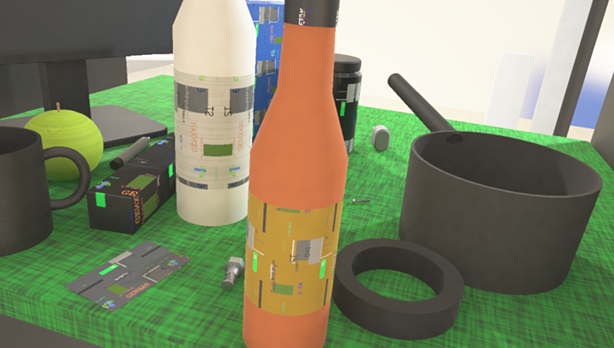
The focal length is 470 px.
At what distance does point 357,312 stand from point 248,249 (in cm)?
10.7

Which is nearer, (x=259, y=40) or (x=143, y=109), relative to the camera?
(x=259, y=40)

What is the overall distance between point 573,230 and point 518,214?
5.9 cm

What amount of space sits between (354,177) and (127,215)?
296 mm

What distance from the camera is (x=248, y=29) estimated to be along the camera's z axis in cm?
42.1

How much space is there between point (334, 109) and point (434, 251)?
0.212 meters

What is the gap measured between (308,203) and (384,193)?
0.327 metres

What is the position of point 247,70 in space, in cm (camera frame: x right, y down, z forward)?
(-5.5, -9.4, 43.2)

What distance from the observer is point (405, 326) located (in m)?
0.340

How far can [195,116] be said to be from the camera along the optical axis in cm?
43.1

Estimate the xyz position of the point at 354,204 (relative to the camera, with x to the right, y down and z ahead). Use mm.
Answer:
(55, 35, 548)

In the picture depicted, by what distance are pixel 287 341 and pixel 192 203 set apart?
0.673ft

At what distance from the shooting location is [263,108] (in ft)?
2.247

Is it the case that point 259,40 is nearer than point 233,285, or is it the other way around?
point 233,285

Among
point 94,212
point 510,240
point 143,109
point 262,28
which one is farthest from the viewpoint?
point 143,109

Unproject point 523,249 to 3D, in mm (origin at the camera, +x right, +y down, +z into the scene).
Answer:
(178, 62, 389)

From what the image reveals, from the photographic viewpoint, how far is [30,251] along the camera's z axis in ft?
1.336

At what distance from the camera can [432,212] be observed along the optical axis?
1.372 ft

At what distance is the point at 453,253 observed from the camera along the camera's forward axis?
412 millimetres

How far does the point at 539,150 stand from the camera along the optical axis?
0.500 meters

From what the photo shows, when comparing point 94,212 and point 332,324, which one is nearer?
point 332,324

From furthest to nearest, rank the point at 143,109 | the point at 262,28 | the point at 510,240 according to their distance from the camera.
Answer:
the point at 143,109 > the point at 262,28 > the point at 510,240

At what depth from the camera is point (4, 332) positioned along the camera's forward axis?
0.937 metres
